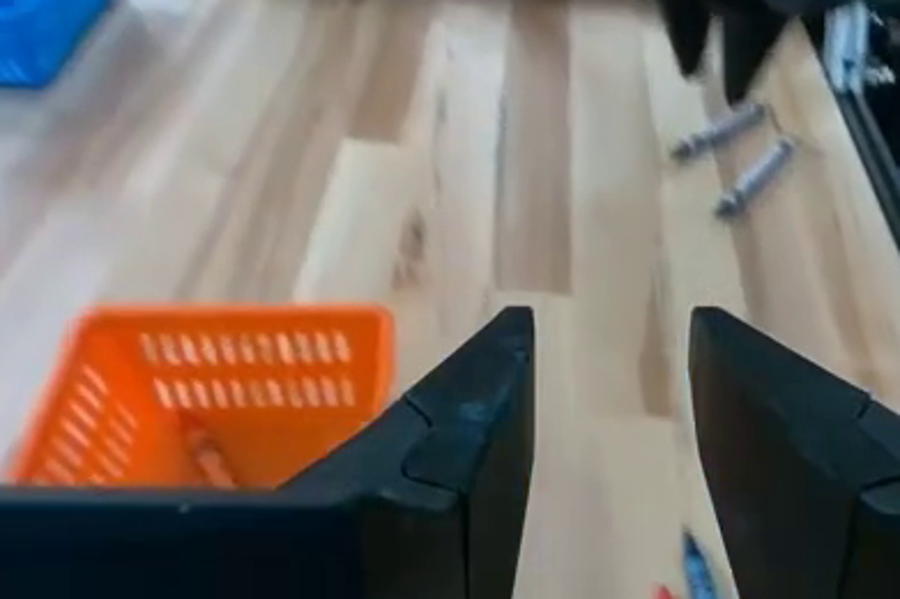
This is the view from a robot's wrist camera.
In the image, the blue crayon at pixel (693, 563) is, relative to the orange basket at pixel (203, 395), on the right.
The blue crayon at pixel (693, 563) is the target; the vertical direction the orange basket at pixel (203, 395) needs to travel in the image is down.
